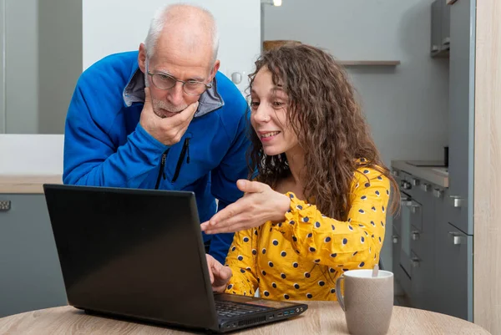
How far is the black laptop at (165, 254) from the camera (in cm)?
100.3
